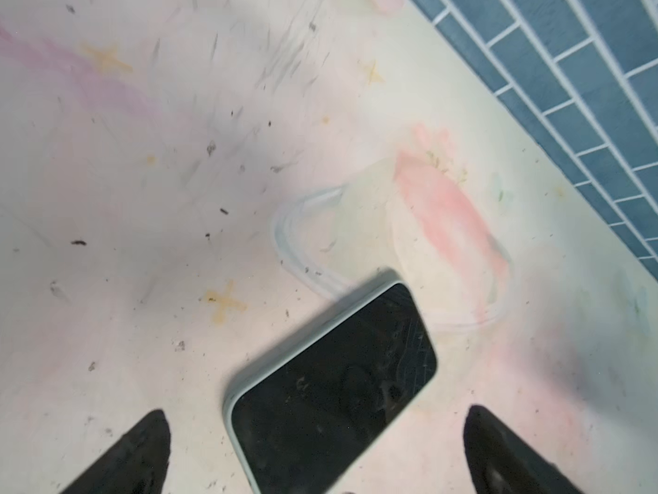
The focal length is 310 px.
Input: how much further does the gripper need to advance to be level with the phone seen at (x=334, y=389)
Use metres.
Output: 0.070
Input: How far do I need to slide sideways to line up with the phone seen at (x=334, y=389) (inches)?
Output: right by 0.5
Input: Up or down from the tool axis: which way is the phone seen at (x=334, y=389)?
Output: down
